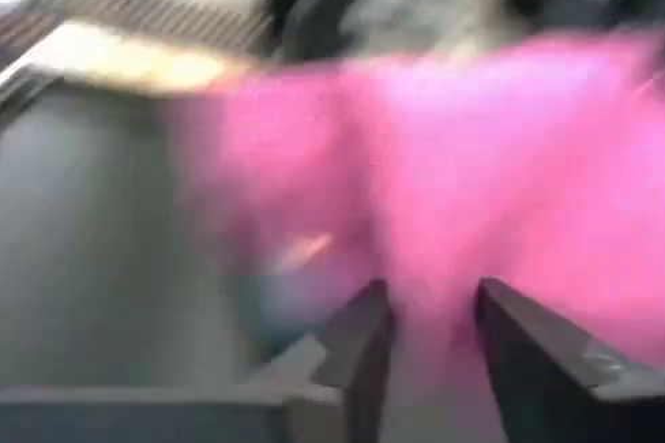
- the pink towel near (544, 166) distance (gripper tips) (m): 0.044
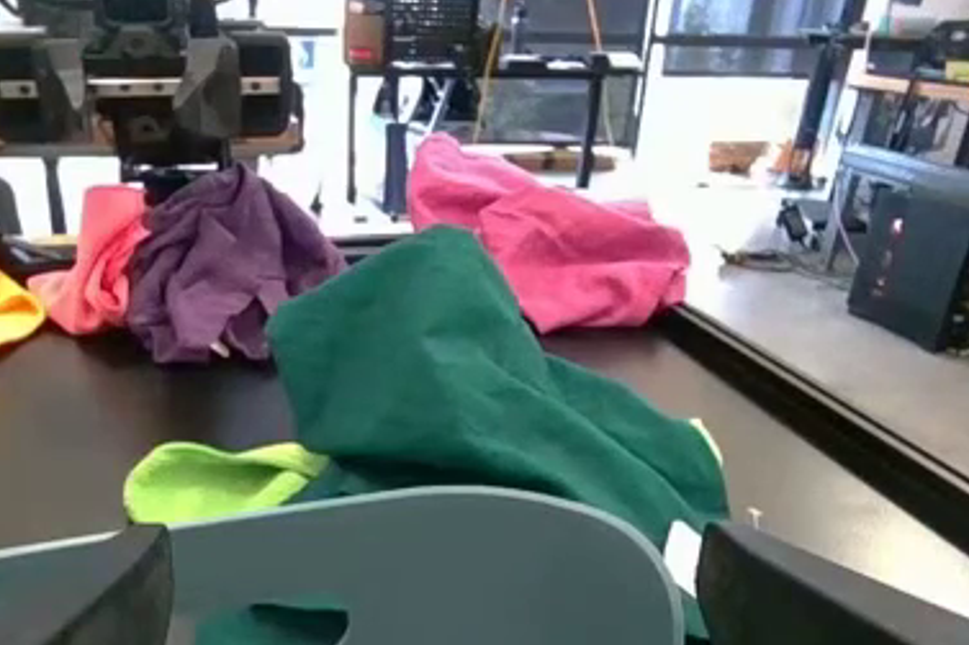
- the green towel near (435, 399) distance (gripper tips) (m): 0.232
